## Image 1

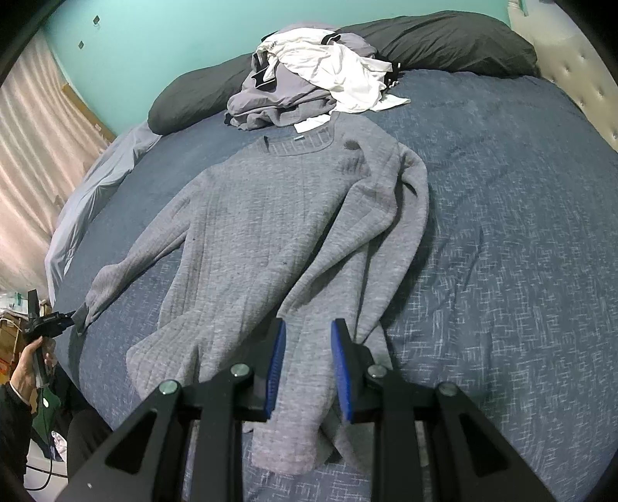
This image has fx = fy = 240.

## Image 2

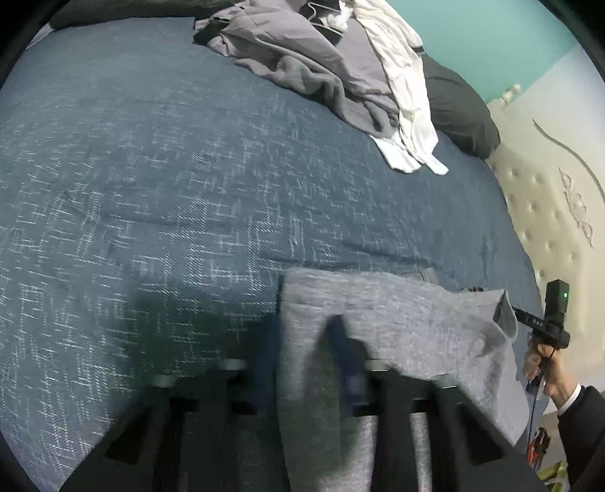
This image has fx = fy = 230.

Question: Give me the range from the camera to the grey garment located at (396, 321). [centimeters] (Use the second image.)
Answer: Roughly 15.0 cm from the viewpoint.

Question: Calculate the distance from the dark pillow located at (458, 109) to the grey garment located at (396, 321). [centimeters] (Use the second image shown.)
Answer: That's roughly 90.8 cm.

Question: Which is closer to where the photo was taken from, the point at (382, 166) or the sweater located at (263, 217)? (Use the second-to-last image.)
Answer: The point at (382, 166) is the nearer one.

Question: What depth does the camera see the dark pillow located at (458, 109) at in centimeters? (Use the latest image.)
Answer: 60.2 cm from the camera.

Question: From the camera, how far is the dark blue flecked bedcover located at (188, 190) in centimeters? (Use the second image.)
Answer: I'd say 13.8 cm.

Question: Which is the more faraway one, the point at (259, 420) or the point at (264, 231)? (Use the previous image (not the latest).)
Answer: The point at (264, 231) is farther.

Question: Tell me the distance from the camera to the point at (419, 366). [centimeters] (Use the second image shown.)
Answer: Around 14.7 cm.

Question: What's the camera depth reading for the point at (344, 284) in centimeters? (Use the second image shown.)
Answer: Somewhere near 14.5 cm.

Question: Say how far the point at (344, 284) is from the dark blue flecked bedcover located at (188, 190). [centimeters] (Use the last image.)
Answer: About 12.0 cm.

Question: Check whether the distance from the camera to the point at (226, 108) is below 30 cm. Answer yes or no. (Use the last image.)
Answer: Yes

